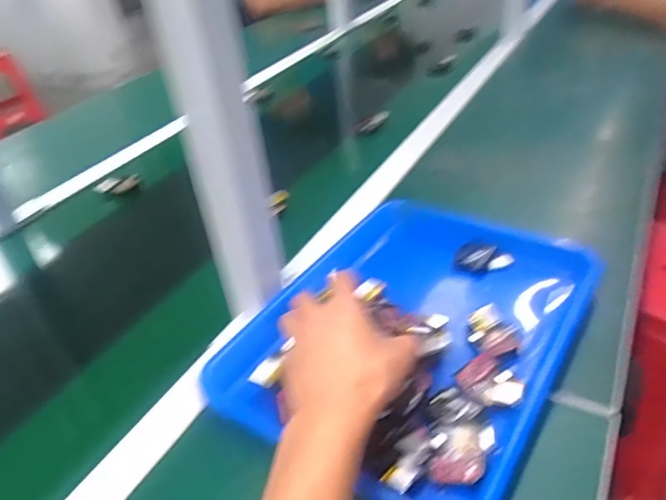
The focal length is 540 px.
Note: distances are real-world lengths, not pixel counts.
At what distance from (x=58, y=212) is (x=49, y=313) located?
0.510 feet

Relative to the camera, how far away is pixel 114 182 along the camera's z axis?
0.780 metres

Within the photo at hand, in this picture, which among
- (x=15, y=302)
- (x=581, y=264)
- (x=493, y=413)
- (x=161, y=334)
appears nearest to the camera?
(x=493, y=413)

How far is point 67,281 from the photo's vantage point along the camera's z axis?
2.618 ft

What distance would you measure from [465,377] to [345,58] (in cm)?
113.9

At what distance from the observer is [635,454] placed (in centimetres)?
106.8

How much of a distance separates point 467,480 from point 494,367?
0.106 meters

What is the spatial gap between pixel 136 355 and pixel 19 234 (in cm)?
32.8

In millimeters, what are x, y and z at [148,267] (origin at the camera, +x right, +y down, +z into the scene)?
(-288, 28, 835)

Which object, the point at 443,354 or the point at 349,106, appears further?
the point at 349,106

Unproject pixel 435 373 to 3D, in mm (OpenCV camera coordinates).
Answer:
(84, 101, 438)

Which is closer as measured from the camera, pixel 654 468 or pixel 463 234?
pixel 463 234

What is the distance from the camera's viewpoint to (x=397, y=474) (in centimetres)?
36.5

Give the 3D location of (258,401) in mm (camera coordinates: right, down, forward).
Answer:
(-57, 116, 412)

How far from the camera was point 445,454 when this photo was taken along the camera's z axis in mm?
373

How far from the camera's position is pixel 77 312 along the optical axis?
32.17 inches

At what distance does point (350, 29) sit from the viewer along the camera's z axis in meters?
1.335

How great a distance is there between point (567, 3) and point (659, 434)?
3.882 feet

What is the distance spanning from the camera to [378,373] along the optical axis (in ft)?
1.065

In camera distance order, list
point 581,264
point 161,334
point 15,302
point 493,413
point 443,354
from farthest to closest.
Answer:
point 15,302 > point 161,334 > point 581,264 > point 443,354 > point 493,413

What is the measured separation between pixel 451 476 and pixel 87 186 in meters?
0.643

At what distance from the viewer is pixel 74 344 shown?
82.7 cm

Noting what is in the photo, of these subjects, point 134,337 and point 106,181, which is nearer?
point 134,337
